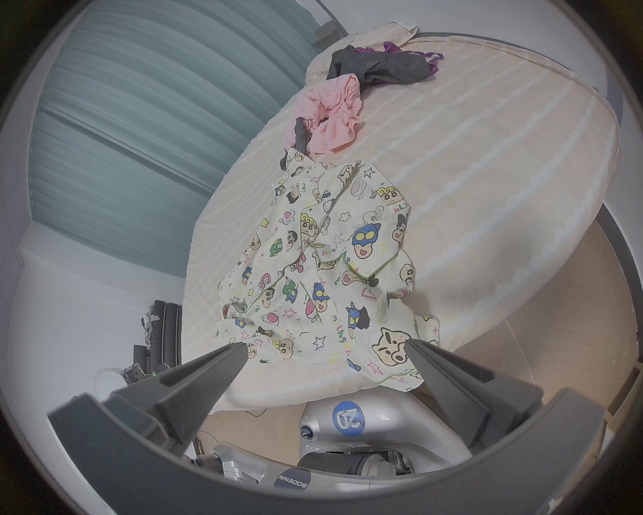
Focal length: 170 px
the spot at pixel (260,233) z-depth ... 45.5 cm
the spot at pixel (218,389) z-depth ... 6.1 cm
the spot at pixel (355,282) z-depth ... 23.2 cm
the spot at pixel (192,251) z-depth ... 111.7 cm
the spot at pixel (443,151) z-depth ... 22.5 cm
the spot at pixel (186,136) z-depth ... 102.3 cm
